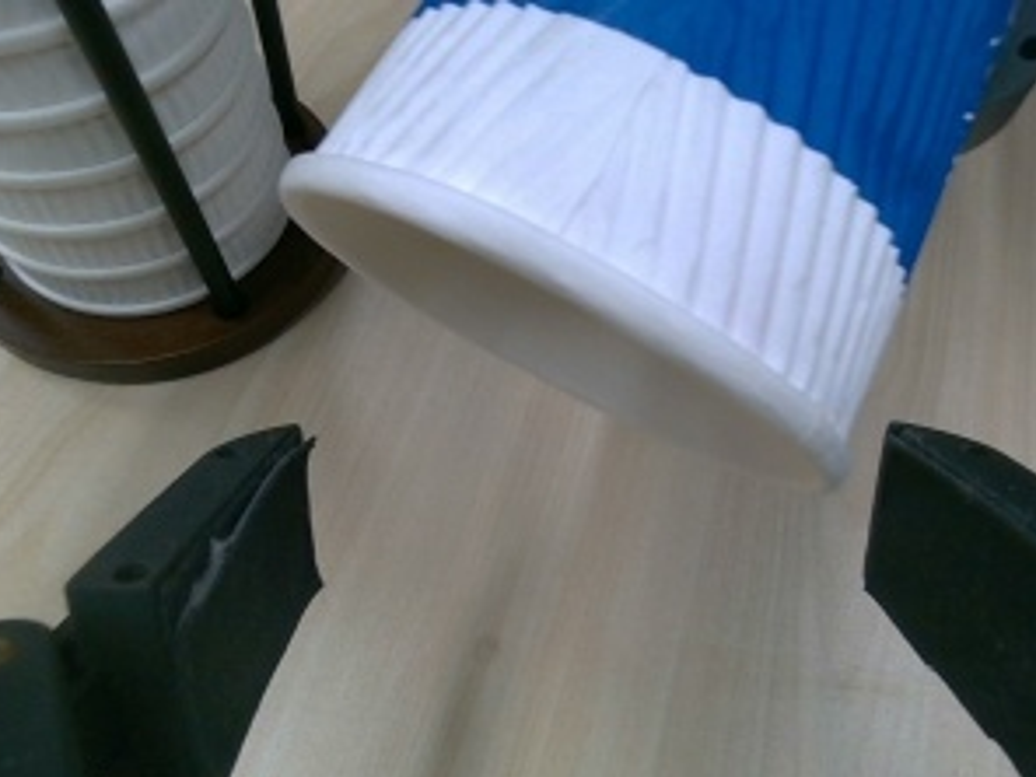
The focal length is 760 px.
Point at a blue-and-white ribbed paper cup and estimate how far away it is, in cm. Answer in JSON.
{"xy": [628, 180], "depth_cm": 6.4}
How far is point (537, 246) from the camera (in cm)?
6.2
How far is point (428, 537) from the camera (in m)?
0.18
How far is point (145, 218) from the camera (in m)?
0.17
